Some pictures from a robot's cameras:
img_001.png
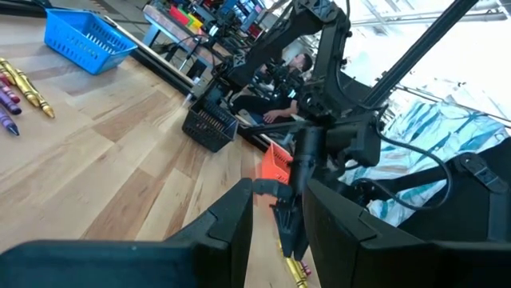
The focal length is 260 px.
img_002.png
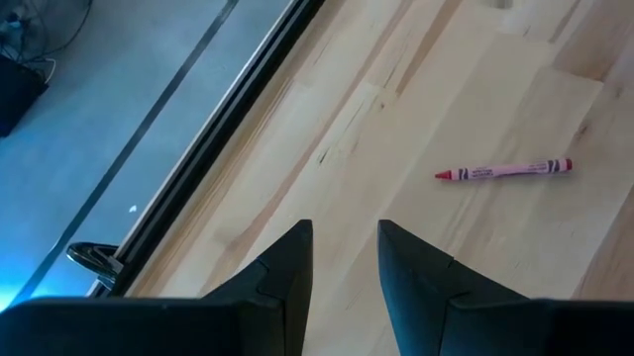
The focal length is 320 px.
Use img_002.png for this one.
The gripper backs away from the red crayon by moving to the left.
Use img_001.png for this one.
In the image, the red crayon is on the left.
